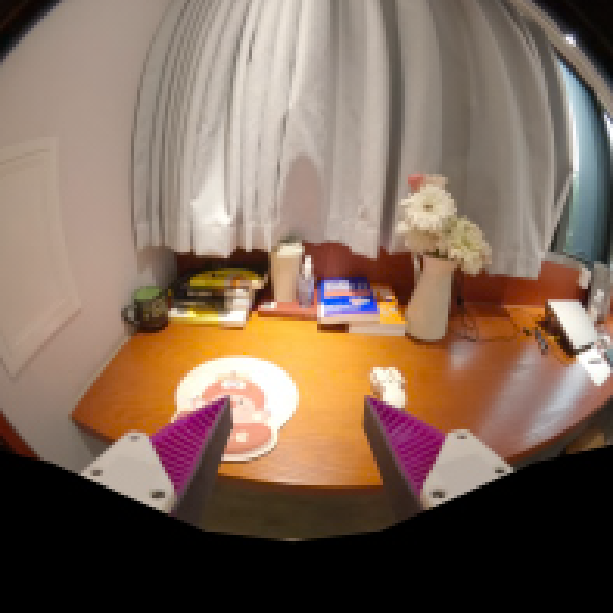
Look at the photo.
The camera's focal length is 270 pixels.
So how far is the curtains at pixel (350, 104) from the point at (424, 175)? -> 28.0 centimeters.
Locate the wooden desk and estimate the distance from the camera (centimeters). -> (474, 384), 50.3 centimeters
